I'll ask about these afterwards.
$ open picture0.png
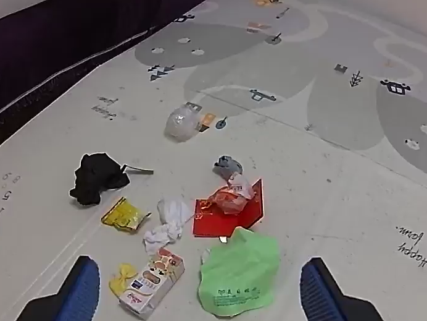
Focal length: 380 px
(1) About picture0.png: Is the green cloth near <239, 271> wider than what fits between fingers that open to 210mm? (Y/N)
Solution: N
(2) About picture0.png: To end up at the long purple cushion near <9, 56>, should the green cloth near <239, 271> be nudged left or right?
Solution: left
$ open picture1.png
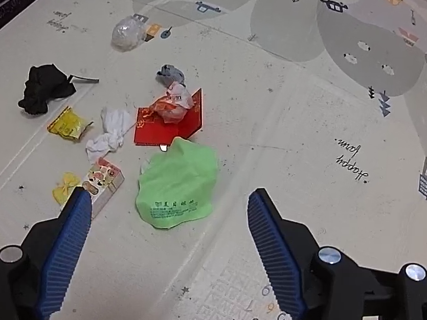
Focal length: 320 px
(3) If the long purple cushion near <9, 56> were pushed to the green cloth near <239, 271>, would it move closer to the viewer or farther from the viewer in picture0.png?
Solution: closer
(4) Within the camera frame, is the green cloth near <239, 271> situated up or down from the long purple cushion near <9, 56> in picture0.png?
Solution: down
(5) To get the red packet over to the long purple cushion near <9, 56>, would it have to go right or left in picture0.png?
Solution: left
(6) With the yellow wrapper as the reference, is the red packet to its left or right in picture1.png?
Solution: right
